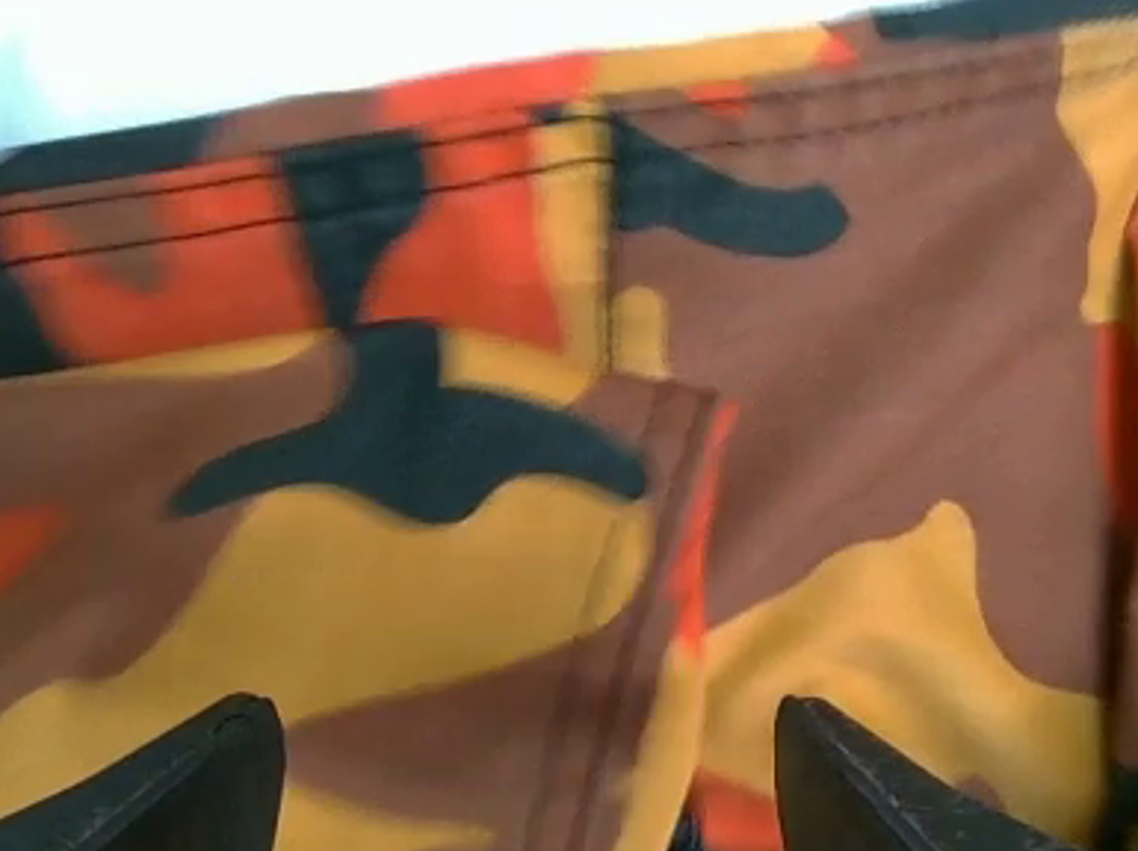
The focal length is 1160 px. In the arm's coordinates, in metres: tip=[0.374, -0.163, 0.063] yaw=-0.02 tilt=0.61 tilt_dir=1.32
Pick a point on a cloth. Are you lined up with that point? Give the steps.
Cloth: pixel (991, 370)
Spot straight below the gripper: (505, 657)
Offset right in the image ≈ 0.081 m
Offset up in the image ≈ 0.039 m
Image right, in the arm's axes = (cos(yaw), sin(yaw)) = (cos(-0.02), sin(-0.02)) = (1.000, -0.020)
Image up, in the arm's axes = (-sin(yaw), cos(yaw)) = (0.020, 1.000)
Move = offset right × image right + offset up × image up = 0.081 × (1.000, -0.020) + 0.039 × (0.020, 1.000) = (0.082, 0.037) m
Target = tip + move = (0.374, -0.163) + (0.082, 0.037) = (0.456, -0.126) m
Distance to move = √(0.082² + 0.037²) = 0.090 m
Lined up (within 0.02 m)? 0.090 ≥ 0.02, so no
